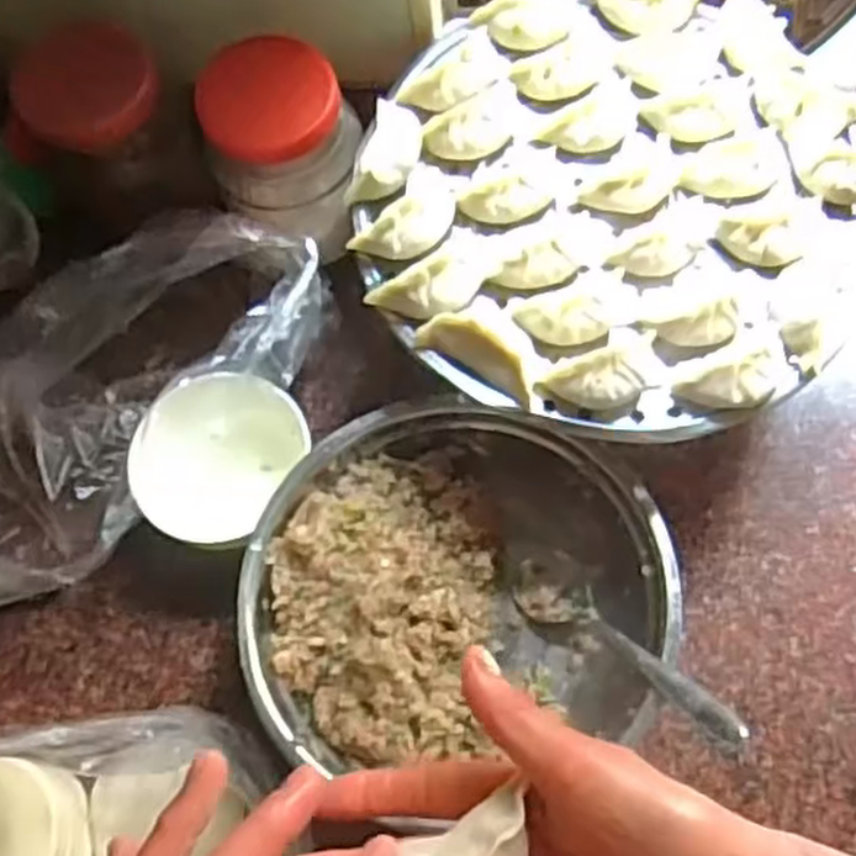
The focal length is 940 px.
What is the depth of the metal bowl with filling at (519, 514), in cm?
55.9
